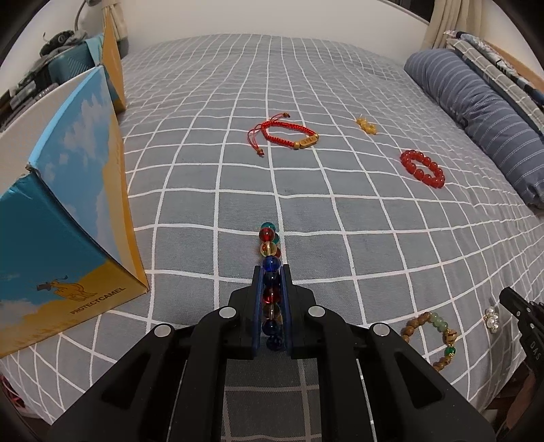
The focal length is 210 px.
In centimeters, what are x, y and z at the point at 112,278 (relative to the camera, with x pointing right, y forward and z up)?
(-8.9, 9.1, -3.1)

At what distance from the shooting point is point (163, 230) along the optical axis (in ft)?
0.477

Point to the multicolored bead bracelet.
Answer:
(271, 269)

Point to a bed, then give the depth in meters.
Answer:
[340, 210], 0.169 meters

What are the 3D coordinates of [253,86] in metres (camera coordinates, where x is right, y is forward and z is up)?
(-0.033, 0.357, 0.277)

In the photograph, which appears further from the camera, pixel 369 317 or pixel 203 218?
pixel 203 218

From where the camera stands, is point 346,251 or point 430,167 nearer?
point 346,251

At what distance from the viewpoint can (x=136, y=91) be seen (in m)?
0.376

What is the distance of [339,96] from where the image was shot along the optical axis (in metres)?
0.372

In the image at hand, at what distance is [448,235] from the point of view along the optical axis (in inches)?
6.44

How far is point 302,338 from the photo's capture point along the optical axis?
65 mm

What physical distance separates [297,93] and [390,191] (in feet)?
0.923

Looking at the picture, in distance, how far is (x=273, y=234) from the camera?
0.138m

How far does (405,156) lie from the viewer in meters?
0.231

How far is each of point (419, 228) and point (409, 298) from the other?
0.241 feet

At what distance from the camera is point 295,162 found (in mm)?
201

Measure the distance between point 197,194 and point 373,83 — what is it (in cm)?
68.8

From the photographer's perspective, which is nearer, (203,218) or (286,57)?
(203,218)
